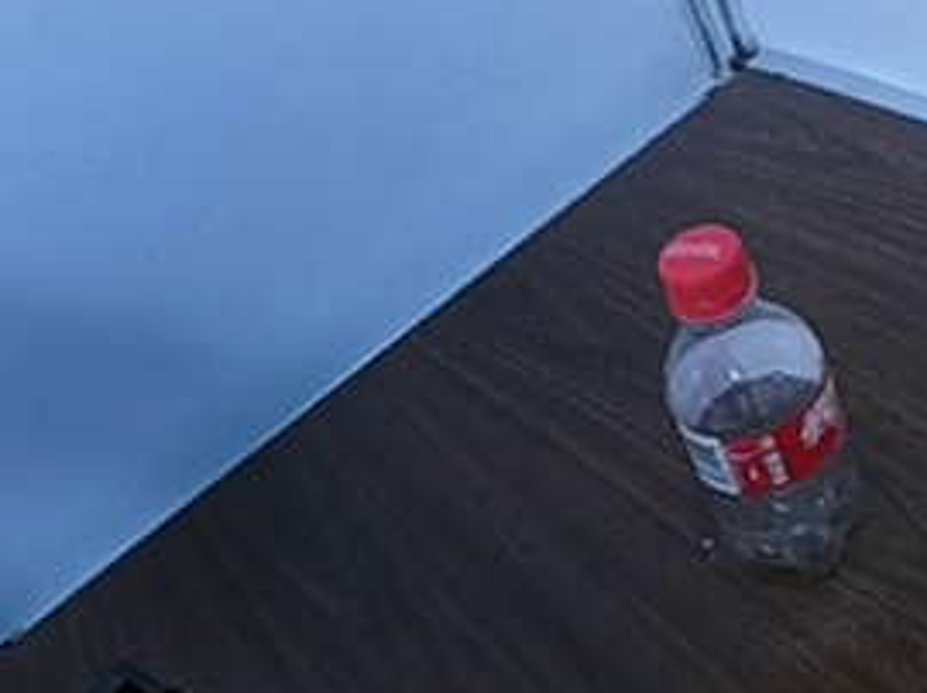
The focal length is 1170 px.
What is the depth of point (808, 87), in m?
0.694
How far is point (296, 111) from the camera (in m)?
0.688
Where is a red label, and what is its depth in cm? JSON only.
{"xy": [784, 457], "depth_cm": 40.1}
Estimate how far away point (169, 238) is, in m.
0.685
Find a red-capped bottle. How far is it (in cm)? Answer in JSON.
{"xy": [753, 399], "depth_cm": 39.2}
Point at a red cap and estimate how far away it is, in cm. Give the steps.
Position in the image: (708, 269)
Opposite edges: (693, 232), (721, 316)
Size in the image = √((721 − 693)² + (316 − 232)²) = 89 px
Real size ≈ 3.0 cm
Distance = focal length × real size ÷ size in the image = 1170 × 3.0 ÷ 89 = 39.4 cm
